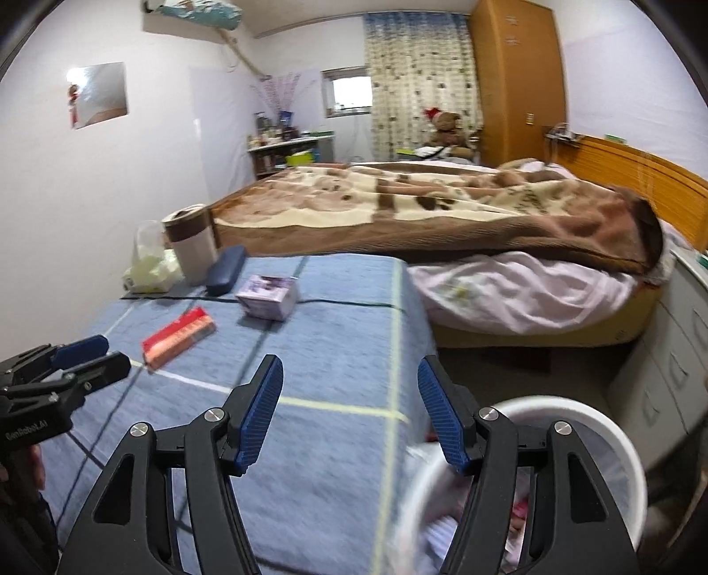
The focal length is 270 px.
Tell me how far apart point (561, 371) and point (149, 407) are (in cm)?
108.9

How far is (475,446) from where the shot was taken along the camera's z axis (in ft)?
0.22

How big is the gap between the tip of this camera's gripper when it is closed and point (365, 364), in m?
0.14

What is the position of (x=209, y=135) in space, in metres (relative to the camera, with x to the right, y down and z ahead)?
(-1.053, -1.215, 1.643)

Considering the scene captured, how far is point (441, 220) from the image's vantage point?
70.6 cm

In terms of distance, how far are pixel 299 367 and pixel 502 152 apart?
2023 mm

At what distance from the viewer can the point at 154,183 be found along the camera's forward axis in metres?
1.25

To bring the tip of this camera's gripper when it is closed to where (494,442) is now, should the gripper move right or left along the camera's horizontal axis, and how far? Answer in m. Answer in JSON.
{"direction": "right", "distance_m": 0.042}

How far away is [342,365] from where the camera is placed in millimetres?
271

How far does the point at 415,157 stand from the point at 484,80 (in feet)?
3.21

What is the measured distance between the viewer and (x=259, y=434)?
0.08 metres

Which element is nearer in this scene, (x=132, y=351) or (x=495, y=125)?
(x=132, y=351)

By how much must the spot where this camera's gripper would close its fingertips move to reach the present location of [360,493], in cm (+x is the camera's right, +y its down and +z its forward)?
(0.9, 11.1, 3.1)

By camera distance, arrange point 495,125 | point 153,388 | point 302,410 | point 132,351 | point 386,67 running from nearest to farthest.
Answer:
point 302,410, point 153,388, point 132,351, point 495,125, point 386,67

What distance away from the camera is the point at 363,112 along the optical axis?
2192 mm

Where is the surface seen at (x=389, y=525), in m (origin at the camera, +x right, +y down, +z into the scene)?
(0.029, 0.162, 0.137)

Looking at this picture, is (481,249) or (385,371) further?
(481,249)

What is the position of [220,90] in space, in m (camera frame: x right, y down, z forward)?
(-1.041, -1.666, 1.600)

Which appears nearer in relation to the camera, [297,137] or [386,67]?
[386,67]

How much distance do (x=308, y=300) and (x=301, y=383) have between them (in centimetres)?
13.6

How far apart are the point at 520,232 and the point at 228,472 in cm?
63.9

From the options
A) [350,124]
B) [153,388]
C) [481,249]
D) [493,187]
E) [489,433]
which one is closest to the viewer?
[489,433]

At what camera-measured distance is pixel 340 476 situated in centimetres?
17.4

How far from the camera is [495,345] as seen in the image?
539 millimetres

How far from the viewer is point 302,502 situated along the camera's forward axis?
157 mm

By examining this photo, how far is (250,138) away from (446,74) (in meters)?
1.93

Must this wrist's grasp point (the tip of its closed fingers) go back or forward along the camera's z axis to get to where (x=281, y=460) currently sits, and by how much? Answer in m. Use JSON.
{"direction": "forward", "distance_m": 0.059}
